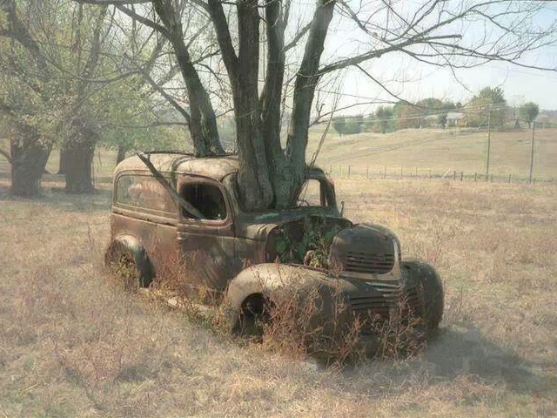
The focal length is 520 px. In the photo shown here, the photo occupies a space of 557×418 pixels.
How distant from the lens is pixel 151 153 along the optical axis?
7088mm

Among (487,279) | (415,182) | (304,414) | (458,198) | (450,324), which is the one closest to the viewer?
(304,414)

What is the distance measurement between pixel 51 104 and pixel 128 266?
7.88 meters

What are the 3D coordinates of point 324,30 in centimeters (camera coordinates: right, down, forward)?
(54, -209, 611)

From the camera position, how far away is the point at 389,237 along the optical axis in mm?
5249

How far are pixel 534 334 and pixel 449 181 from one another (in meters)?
38.7

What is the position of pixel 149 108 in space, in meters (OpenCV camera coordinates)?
(-2.66, -2.07, 10.65)

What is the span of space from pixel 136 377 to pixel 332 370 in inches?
67.6

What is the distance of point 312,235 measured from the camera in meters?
5.50

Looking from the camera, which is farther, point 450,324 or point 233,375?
point 450,324

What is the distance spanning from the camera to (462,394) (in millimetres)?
4352

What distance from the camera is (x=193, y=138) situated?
7056mm

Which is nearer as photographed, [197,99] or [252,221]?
[252,221]

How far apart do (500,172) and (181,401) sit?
61.8 metres

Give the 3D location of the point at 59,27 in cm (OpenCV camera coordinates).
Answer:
(-597, -495, 1408)

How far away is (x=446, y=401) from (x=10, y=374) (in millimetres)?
3709

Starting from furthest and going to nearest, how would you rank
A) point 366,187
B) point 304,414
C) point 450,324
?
point 366,187 > point 450,324 > point 304,414

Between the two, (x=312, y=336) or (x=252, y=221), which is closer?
(x=312, y=336)

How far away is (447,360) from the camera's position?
513cm

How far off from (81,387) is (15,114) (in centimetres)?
1649

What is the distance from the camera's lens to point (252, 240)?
17.6 ft

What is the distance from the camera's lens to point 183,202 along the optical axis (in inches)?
235

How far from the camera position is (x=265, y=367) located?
4675mm
